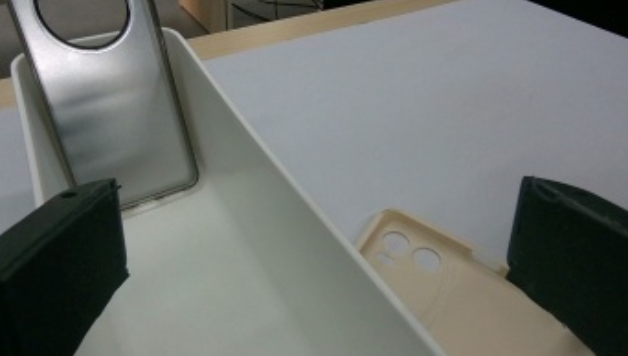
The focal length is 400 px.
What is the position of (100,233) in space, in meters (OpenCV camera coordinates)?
(-0.043, 0.011, 0.078)

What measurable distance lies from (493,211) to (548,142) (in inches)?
4.60

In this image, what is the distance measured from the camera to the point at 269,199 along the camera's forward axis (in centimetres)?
19.4

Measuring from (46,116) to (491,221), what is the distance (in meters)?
0.300

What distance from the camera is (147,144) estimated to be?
0.258 meters

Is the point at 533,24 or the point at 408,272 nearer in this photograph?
the point at 408,272

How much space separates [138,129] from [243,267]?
11.3 centimetres

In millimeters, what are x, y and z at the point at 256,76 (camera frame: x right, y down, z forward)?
(-59, -104, 400)

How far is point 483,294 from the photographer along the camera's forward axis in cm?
24.5

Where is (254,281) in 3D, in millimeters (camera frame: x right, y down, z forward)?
(-35, 60, 233)

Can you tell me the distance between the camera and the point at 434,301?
23.8cm

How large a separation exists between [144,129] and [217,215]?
7.5cm

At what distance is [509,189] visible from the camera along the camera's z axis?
12.35 inches

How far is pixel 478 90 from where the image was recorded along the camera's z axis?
0.417m

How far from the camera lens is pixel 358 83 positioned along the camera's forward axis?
407 millimetres

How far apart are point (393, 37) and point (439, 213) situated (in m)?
0.285

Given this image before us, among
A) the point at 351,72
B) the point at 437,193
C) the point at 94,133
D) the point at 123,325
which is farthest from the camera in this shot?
the point at 351,72

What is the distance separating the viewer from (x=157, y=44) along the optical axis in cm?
25.0

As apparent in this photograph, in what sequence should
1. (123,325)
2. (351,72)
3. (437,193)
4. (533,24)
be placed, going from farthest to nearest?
1. (533,24)
2. (351,72)
3. (437,193)
4. (123,325)

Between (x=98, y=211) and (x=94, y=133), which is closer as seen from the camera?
(x=98, y=211)

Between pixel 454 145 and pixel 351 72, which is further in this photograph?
pixel 351 72

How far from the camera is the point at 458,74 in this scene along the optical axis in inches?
17.27

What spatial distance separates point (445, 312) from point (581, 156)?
8.42 inches
